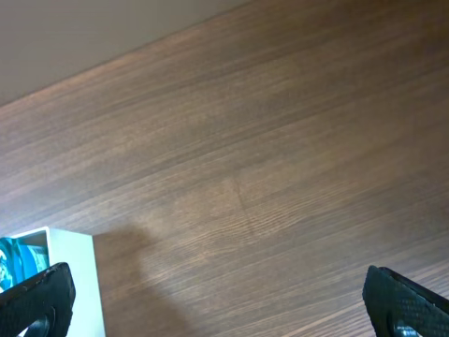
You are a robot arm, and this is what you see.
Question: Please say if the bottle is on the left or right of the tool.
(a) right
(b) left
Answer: (b) left

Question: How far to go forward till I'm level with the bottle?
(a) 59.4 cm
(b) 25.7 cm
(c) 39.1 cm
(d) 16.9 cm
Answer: (d) 16.9 cm

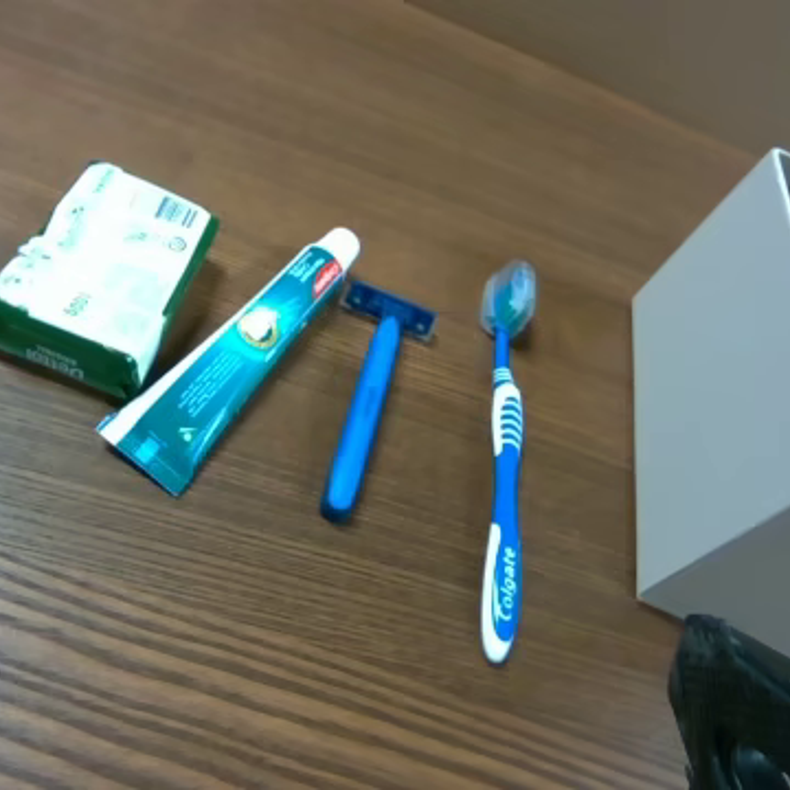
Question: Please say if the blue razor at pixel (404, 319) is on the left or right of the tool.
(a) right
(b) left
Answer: (a) right

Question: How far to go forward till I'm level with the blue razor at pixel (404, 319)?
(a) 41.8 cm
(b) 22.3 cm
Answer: (b) 22.3 cm

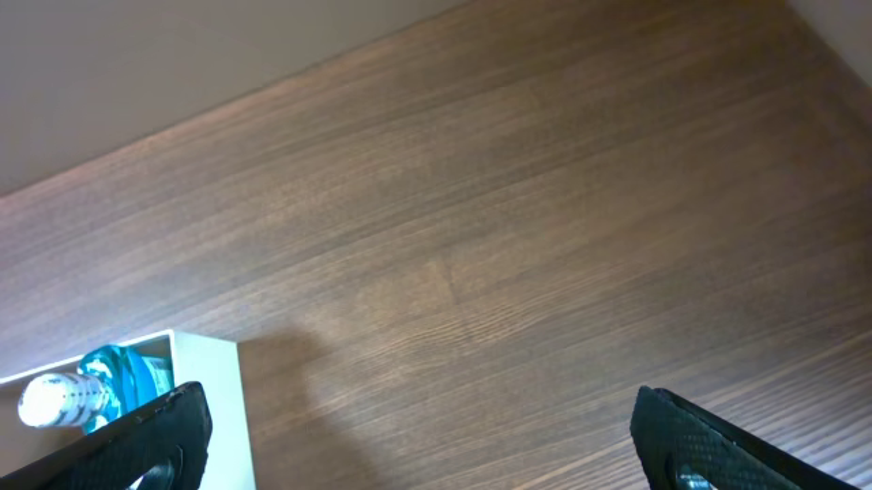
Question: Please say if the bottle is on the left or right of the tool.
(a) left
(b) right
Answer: (a) left

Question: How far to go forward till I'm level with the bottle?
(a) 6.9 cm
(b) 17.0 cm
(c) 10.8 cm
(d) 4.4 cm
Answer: (b) 17.0 cm

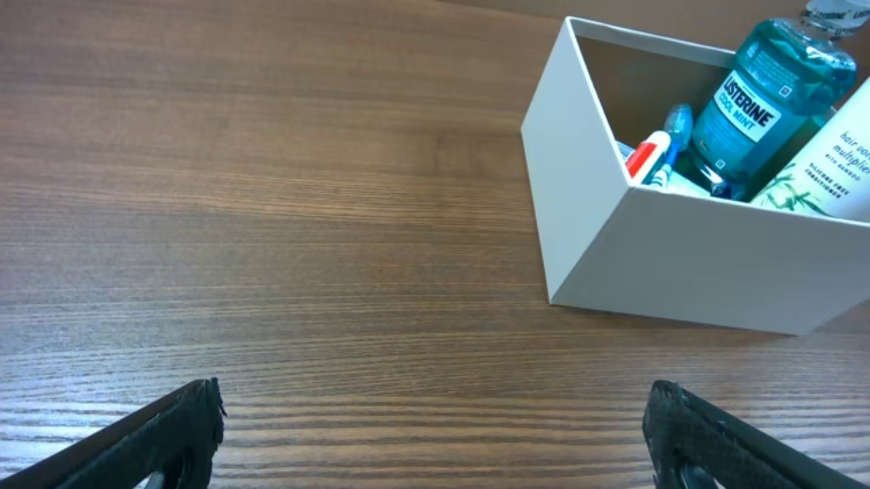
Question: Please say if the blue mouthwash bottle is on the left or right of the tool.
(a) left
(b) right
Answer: (b) right

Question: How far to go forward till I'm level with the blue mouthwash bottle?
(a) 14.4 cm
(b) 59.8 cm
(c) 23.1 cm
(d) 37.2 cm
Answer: (c) 23.1 cm

